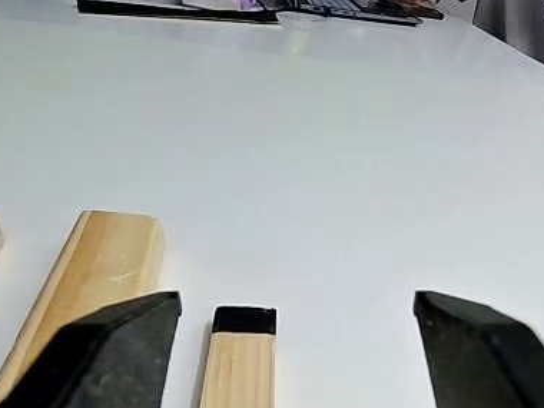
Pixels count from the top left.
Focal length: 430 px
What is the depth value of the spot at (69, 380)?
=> 6.2 cm
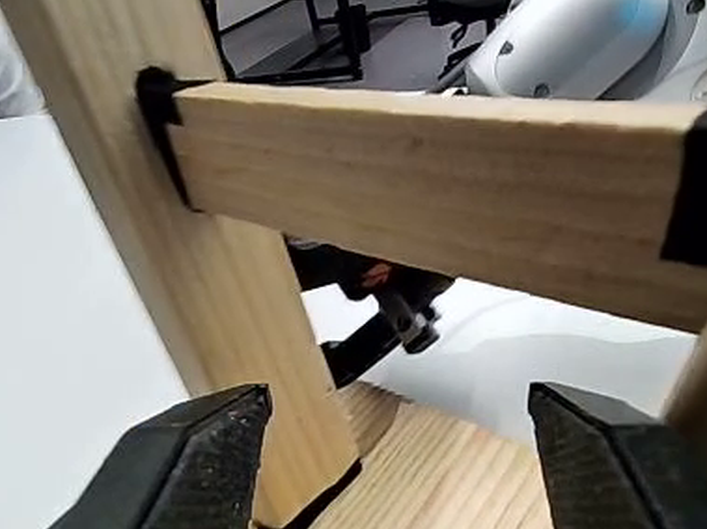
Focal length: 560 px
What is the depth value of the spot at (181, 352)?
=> 16.1 cm
